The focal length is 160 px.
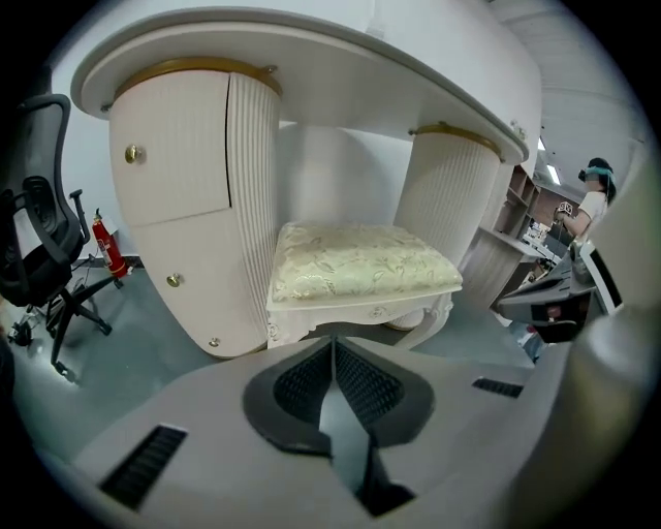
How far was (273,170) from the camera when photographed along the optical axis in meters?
0.29

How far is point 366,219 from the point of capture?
0.76 meters

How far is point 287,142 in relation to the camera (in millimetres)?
523

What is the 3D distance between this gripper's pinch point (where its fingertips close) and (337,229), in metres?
0.24

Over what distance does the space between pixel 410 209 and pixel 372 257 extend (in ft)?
1.00

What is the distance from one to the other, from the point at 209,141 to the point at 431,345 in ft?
2.90

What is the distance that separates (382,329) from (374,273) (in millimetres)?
522

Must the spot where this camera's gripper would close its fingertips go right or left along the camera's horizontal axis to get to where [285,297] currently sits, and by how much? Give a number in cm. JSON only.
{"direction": "left", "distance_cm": 6.2}

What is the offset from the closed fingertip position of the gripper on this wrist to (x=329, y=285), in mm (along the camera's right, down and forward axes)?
(-10, -26, 74)

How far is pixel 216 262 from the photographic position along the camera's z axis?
0.808 feet

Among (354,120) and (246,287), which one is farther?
(354,120)

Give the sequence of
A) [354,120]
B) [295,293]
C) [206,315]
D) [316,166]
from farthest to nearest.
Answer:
[316,166] > [354,120] > [206,315] > [295,293]

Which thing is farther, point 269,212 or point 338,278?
point 269,212

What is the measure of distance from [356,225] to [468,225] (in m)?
0.34

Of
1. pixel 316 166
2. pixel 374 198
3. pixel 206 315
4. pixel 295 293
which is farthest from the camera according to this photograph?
pixel 374 198

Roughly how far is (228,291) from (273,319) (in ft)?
0.55

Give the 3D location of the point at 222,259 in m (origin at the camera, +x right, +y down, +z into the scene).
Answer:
(-0.200, -0.005, 0.252)

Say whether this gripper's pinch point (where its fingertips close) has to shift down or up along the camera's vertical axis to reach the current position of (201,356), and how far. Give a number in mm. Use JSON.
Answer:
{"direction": "down", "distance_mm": 270}

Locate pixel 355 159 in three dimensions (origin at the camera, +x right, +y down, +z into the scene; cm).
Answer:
(10.4, -45.1, 60.4)

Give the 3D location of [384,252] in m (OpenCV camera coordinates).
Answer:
(0.088, -0.017, 0.251)

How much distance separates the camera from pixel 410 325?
0.60 metres

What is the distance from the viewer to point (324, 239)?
26.8 centimetres

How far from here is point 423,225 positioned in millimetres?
403

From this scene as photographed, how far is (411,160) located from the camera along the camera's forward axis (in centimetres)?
39.6

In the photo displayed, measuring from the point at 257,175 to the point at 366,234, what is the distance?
0.786 feet

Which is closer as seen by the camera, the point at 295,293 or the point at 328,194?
the point at 295,293

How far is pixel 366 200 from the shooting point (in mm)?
708
